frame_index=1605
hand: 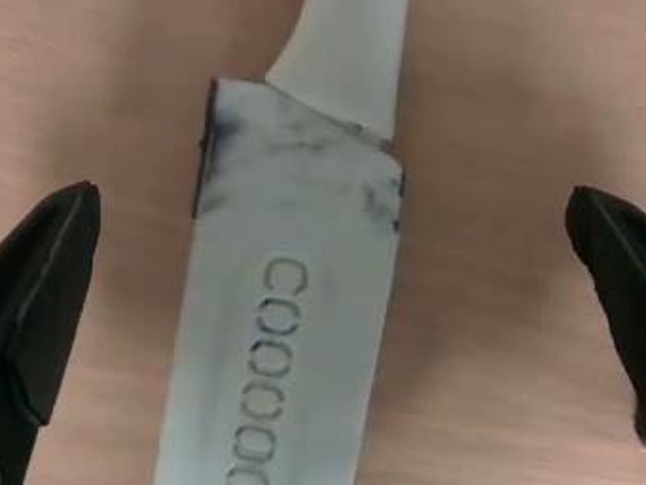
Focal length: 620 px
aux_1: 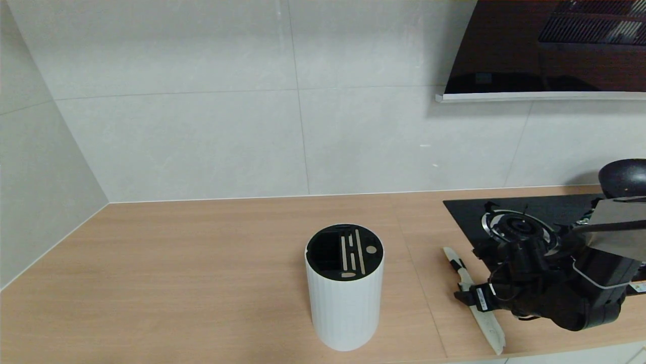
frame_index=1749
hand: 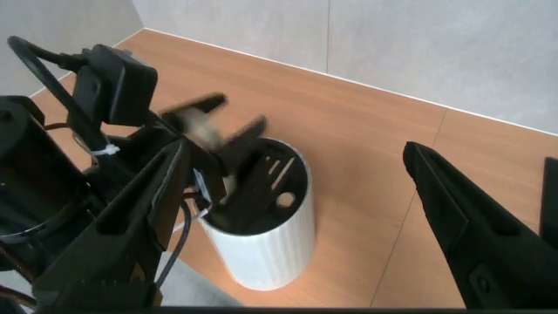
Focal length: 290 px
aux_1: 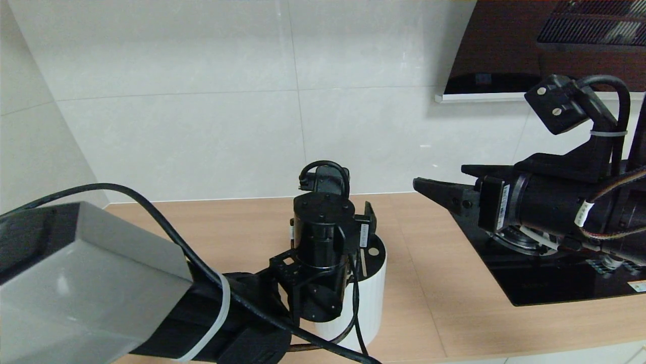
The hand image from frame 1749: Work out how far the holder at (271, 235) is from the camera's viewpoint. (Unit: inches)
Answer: The holder at (271, 235) is at a depth of 12.7 inches.
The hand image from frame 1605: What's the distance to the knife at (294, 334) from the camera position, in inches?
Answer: The knife at (294, 334) sits 4.5 inches from the camera.
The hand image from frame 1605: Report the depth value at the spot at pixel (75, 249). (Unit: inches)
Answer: The depth of the spot at pixel (75, 249) is 4.1 inches.
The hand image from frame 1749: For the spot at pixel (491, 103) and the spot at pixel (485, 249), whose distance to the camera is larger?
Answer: Measured from the camera, the farther of the spot at pixel (491, 103) and the spot at pixel (485, 249) is the spot at pixel (491, 103).
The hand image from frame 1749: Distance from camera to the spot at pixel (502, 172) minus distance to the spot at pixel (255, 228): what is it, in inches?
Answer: Depth-wise, the spot at pixel (502, 172) exceeds the spot at pixel (255, 228) by 8.8 inches.
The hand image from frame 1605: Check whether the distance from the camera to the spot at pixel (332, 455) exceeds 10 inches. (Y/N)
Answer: N
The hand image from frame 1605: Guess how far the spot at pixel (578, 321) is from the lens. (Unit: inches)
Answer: The camera's distance to the spot at pixel (578, 321) comes out to 5.2 inches.
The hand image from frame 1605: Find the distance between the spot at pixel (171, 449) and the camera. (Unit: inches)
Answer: The camera's distance to the spot at pixel (171, 449) comes out to 4.5 inches.
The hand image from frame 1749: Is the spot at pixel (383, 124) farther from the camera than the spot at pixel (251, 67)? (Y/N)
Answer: N
